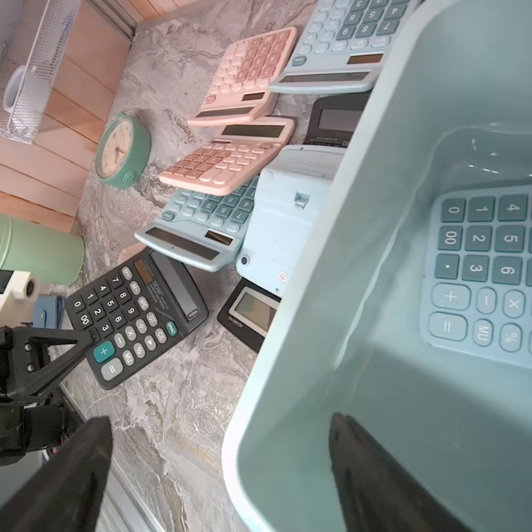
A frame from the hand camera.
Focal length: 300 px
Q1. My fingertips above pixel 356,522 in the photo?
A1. yes

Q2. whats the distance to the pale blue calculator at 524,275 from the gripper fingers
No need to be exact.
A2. approx. 9 inches

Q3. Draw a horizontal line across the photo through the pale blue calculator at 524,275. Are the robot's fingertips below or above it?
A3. below

